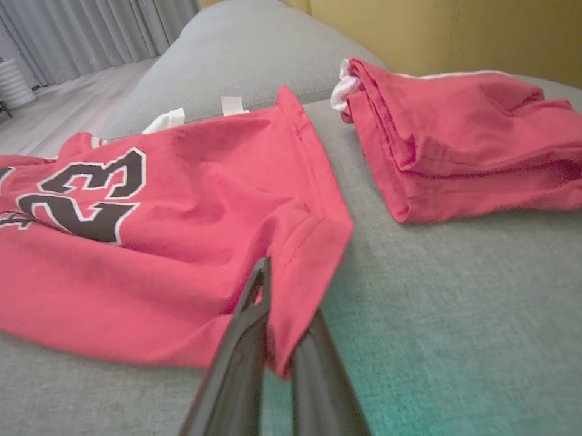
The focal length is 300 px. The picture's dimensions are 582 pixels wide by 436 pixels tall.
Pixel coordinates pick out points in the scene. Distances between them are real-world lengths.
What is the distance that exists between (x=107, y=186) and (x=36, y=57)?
397.4 centimetres

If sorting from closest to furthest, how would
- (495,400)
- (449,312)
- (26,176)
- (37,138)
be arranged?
(495,400) < (449,312) < (26,176) < (37,138)

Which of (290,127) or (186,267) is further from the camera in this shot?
(290,127)

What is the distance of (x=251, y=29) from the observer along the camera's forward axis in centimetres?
89.3

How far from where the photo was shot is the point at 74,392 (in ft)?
0.393

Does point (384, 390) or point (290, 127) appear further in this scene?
point (290, 127)

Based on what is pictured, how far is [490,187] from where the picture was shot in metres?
0.161

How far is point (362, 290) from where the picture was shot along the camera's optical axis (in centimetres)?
14.3

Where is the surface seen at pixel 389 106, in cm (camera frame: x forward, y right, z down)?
(18.8, 5.9, -6.7)

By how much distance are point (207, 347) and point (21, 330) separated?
0.106 metres

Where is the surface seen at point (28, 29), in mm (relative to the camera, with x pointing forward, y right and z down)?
(2778, -2533, -1829)

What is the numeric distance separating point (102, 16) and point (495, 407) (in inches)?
153.00

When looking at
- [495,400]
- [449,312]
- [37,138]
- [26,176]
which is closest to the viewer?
[495,400]

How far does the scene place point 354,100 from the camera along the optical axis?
0.211 m

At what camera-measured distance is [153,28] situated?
2.970 metres

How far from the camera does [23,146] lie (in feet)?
5.432

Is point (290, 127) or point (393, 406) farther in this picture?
point (290, 127)

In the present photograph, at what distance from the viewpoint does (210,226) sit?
169mm

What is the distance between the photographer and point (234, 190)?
18.2cm

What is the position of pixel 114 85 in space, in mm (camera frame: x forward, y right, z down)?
(2408, -1424, -1073)

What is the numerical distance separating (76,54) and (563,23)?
3863mm

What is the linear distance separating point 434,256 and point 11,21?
13.753 ft

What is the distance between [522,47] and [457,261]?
18.89 inches
